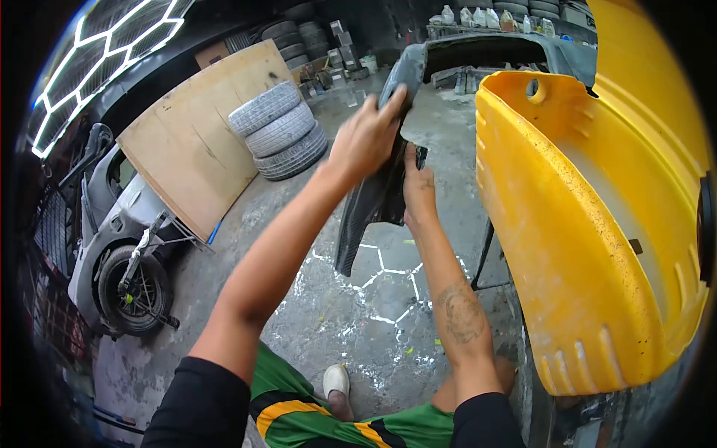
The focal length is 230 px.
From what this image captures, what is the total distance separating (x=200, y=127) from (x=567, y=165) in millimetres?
2258

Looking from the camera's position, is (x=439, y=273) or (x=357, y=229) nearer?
(x=439, y=273)

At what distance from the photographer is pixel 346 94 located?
3583 mm

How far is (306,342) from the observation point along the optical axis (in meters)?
0.898

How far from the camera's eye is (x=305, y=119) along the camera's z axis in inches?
64.19

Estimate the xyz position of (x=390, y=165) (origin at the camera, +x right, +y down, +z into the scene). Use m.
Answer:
(0.039, -0.104, 0.365)

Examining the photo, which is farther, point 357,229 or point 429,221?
point 357,229

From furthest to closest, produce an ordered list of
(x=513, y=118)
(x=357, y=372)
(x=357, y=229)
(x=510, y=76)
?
(x=357, y=372) > (x=357, y=229) > (x=510, y=76) > (x=513, y=118)

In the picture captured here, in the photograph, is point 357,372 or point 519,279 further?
point 357,372

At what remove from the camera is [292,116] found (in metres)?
1.537

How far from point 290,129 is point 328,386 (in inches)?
64.11

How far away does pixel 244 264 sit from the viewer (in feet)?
0.782

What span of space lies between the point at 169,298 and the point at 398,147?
201.3 cm

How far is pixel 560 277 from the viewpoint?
0.141m

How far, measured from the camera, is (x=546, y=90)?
0.741ft

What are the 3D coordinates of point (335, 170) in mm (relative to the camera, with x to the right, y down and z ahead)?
(-41, -78, 297)

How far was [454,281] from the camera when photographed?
12.20 inches

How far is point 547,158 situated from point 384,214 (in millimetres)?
286

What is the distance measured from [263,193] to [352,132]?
1846mm

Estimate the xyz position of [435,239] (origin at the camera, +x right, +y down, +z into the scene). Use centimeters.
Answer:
(10.0, 1.5, 32.4)

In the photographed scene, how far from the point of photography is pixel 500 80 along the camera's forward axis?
22.7 centimetres

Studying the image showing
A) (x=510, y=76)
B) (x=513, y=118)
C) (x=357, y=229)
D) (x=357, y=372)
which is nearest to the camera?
(x=513, y=118)

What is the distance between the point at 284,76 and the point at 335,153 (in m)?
2.660
